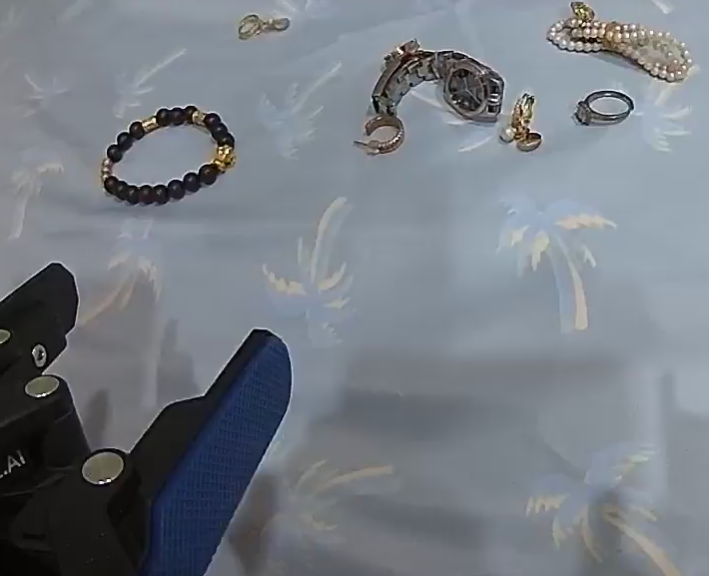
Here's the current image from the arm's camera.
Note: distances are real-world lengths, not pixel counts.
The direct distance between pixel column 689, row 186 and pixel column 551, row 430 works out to 4.3 inches.
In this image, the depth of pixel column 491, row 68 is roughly 9.7 inches.
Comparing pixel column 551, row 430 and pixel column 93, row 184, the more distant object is pixel column 93, row 184.
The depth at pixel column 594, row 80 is 9.6 inches.
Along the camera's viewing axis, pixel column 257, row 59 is 11.8 inches out.
